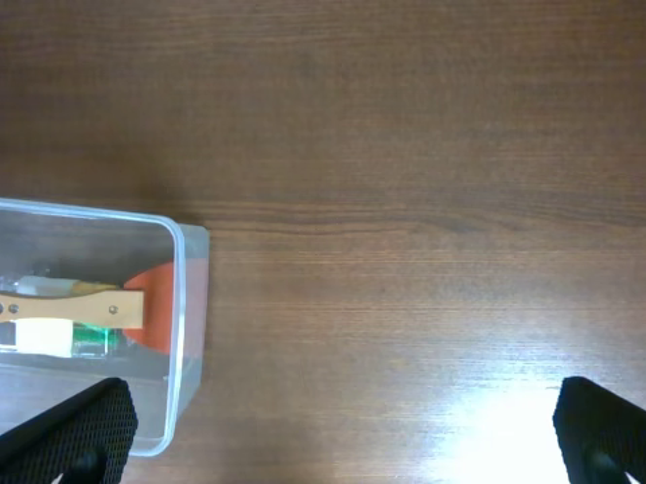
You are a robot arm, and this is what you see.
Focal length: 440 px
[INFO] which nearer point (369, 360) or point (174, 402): Point (174, 402).
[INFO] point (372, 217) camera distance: 16.1in.
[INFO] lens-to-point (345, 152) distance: 16.0in.
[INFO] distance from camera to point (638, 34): 15.1in.
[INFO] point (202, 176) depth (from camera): 16.4in.
